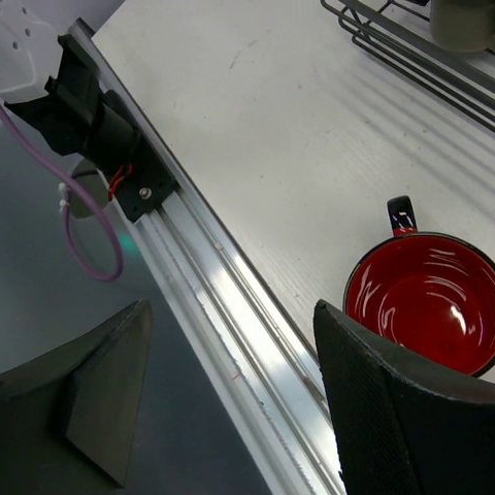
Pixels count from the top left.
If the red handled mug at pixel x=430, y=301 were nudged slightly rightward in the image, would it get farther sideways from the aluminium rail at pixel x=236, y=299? Yes.
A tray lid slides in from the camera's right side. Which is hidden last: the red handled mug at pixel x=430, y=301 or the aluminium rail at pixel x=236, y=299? The aluminium rail.
